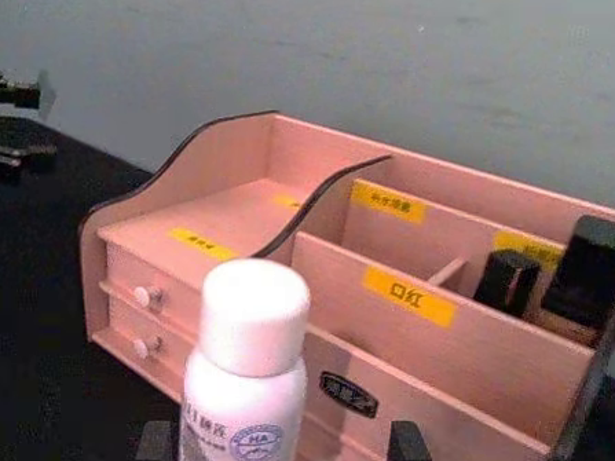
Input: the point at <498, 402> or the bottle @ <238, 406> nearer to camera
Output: The bottle @ <238, 406>.
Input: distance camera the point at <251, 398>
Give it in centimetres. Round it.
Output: Approximately 17 centimetres.
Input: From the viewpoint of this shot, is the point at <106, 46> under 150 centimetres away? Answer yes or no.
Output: Yes.
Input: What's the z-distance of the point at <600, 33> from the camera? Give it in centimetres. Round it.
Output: Approximately 38 centimetres.
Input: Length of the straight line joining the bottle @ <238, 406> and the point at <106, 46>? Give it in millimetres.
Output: Approximately 632 millimetres.
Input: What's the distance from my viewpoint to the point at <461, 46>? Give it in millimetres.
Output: Approximately 431 millimetres.
